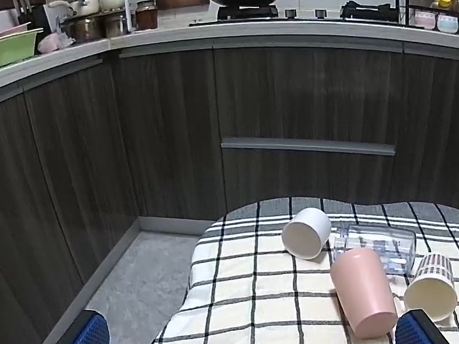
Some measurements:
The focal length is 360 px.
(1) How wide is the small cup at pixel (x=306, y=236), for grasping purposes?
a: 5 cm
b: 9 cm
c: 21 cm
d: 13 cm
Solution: b
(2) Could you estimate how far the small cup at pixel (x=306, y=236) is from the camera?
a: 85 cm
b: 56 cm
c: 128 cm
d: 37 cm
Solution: b
